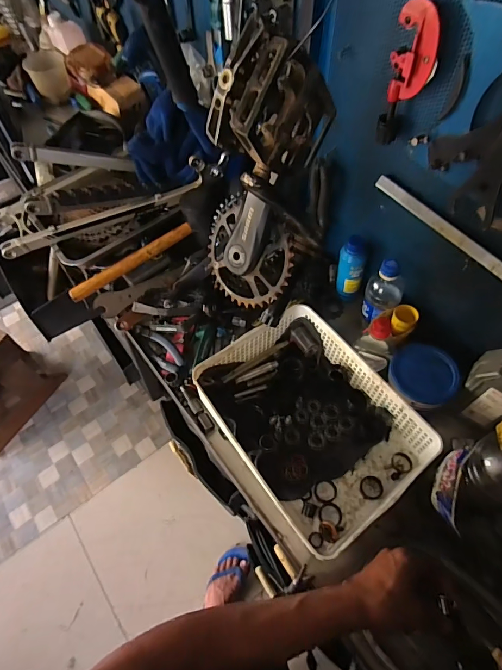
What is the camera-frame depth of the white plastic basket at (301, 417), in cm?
62.9
